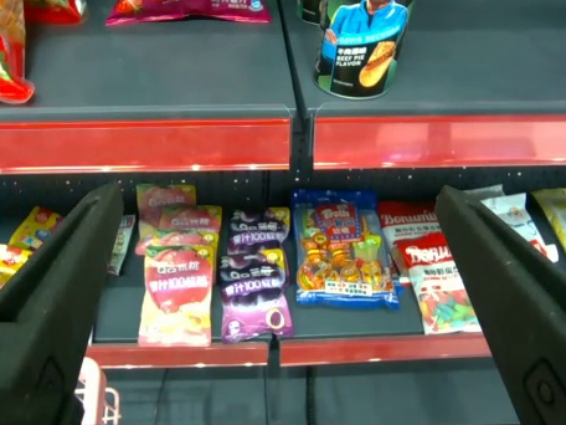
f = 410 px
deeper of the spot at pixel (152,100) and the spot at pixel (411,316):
The spot at pixel (411,316).
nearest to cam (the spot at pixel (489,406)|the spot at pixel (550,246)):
The spot at pixel (550,246).
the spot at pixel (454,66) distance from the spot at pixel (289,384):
0.769 metres.
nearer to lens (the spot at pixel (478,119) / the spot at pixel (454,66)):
The spot at pixel (478,119).
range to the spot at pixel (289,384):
0.933 metres.
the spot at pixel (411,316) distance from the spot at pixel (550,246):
0.308 metres.
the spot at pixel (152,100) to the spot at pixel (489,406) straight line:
0.985 metres.
